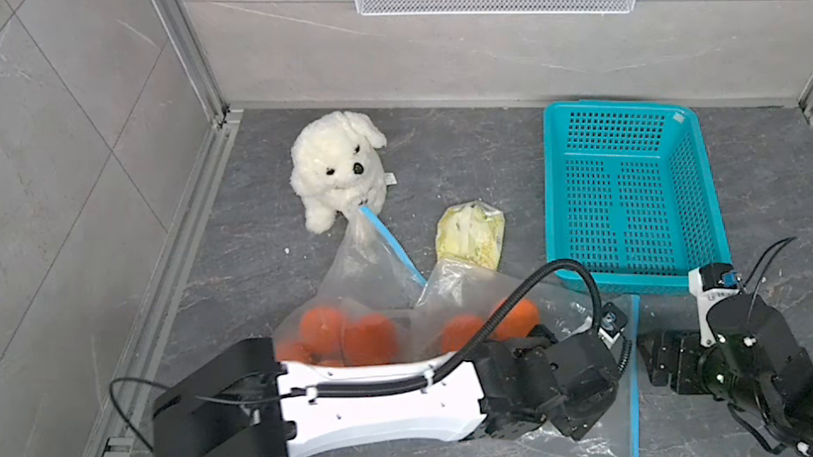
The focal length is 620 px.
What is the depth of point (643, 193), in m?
1.092
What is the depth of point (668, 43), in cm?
115.4
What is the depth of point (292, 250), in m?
1.025
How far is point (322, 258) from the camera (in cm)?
102.0
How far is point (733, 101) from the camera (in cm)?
126.5
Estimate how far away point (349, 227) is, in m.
0.989
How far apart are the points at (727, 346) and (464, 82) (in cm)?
75.5
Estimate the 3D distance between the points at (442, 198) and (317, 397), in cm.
64.4
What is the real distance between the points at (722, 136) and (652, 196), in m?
0.218
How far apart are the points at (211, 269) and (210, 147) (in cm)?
31.7
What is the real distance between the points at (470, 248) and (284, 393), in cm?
53.7
